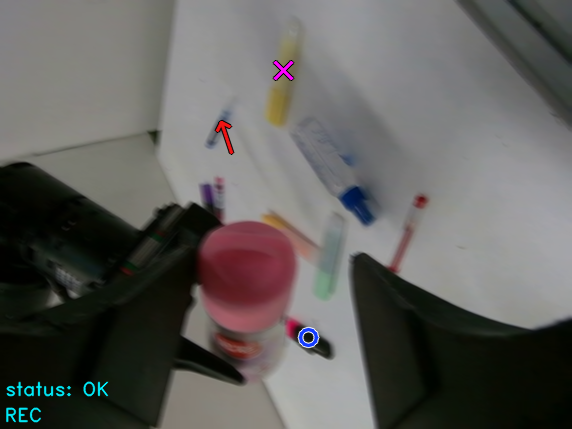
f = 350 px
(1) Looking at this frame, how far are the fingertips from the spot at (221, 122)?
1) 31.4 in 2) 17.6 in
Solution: 2) 17.6 in
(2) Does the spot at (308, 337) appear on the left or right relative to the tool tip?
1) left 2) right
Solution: 2) right
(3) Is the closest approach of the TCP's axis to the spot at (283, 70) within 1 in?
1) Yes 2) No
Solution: 2) No
